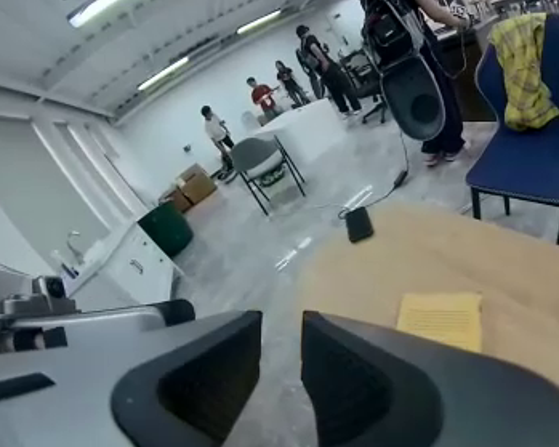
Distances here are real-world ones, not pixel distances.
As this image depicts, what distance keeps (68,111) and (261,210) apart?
147.82 inches

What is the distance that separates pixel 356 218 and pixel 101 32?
3.816m

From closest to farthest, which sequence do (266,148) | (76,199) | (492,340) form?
(492,340) → (266,148) → (76,199)

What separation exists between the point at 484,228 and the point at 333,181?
175.2 centimetres

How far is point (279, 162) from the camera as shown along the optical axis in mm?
2202

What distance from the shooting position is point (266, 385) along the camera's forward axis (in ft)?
3.343

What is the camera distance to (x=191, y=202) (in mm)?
4628

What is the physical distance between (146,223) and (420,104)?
9.524ft

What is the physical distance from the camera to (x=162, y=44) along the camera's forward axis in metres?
3.423

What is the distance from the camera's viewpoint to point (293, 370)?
101.3 centimetres

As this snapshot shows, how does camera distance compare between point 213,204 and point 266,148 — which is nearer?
point 266,148

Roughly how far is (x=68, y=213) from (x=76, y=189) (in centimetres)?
54.1

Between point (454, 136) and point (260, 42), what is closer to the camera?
point (454, 136)

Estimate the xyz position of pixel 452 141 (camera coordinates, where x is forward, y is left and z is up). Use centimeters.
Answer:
(132.7, -114.6, 51.6)

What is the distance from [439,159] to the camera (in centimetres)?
149.3

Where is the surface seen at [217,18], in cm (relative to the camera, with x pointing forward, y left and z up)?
(356.6, 122.7, 384.2)

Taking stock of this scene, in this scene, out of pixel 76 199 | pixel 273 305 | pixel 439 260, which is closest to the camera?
pixel 439 260

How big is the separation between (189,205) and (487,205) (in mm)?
4614

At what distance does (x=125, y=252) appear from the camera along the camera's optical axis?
1.679 metres

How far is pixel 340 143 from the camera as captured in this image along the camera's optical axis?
2.878m

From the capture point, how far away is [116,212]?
124.81 inches

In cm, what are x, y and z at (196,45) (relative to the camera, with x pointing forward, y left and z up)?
(408.7, 176.9, 363.5)

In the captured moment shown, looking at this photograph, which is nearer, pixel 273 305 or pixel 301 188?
pixel 273 305
